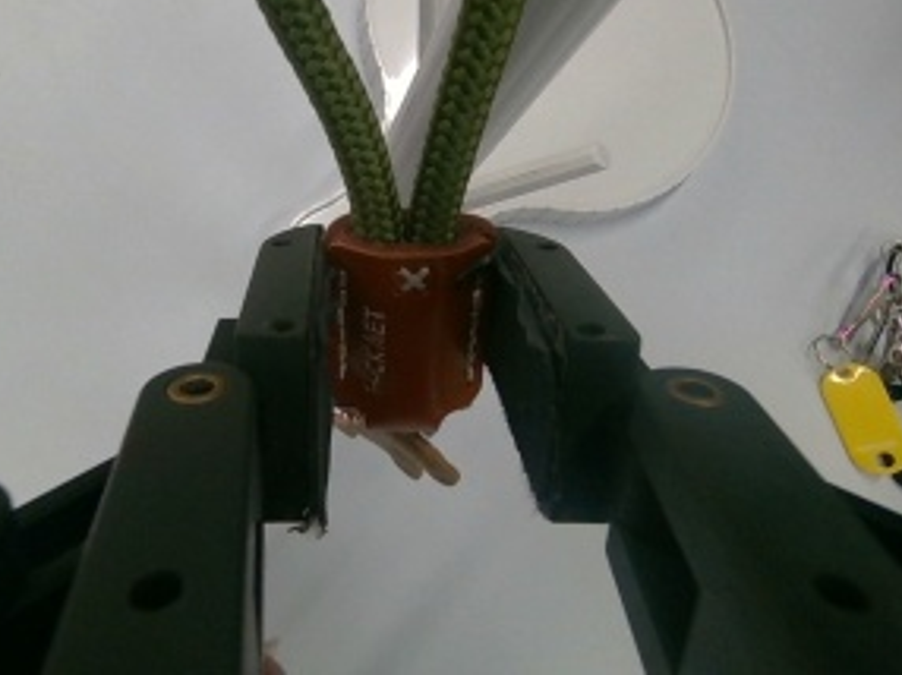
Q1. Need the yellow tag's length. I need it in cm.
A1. 4.9 centimeters

